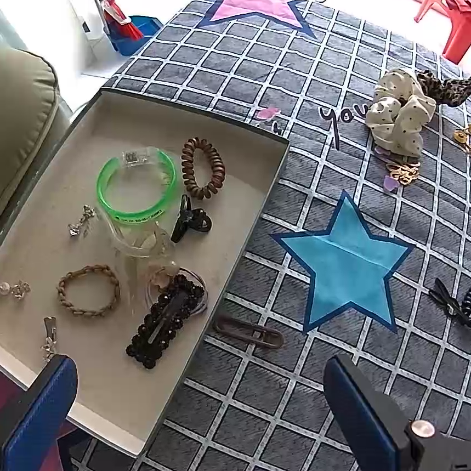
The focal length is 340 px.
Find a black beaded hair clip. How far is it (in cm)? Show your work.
Pixel: (175, 304)
Opposite edges: (136, 359), (191, 281)
Span in the image = sqrt((191 - 136)^2 + (359 - 281)^2) = 95 px
Physical span ≈ 8.0 cm
Depth = focal length * physical span / span in the image = 340 * 8.0 / 95 = 28.6 cm
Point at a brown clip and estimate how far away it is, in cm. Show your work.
Pixel: (267, 338)
Opposite edges: (213, 322), (283, 342)
Span in the image = sqrt((283 - 213)^2 + (342 - 322)^2) = 73 px
Physical span ≈ 6.1 cm
Depth = focal length * physical span / span in the image = 340 * 6.1 / 73 = 28.4 cm
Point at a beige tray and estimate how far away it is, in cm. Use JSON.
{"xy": [120, 402], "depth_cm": 26.7}
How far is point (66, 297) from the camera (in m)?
0.294
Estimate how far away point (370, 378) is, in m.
0.252
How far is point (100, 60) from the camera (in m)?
1.147
